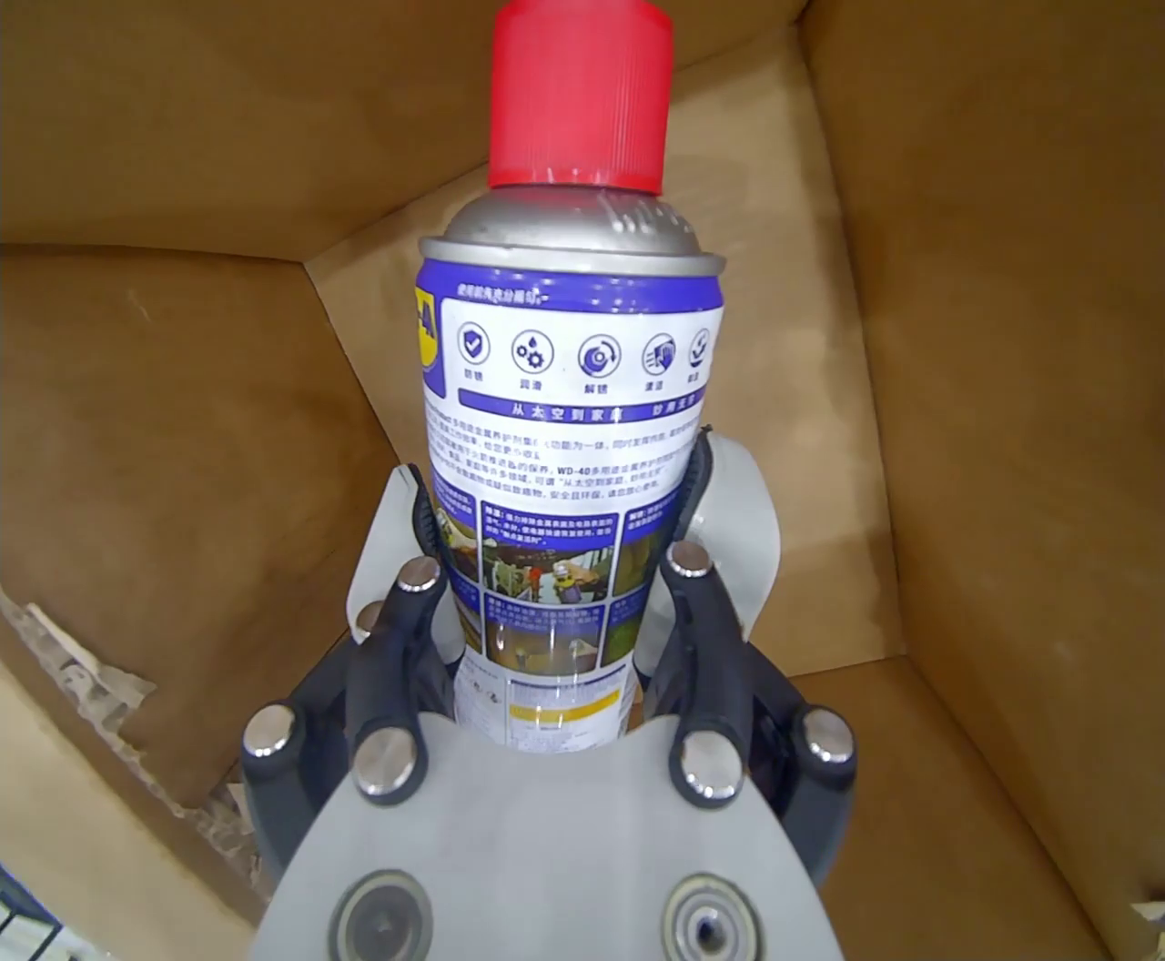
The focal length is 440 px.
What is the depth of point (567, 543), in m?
0.086
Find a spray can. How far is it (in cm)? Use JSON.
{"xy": [572, 305], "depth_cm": 6.5}
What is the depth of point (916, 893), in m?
0.137
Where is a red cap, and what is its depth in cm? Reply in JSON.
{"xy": [580, 71], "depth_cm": 6.2}
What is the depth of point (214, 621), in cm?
11.8
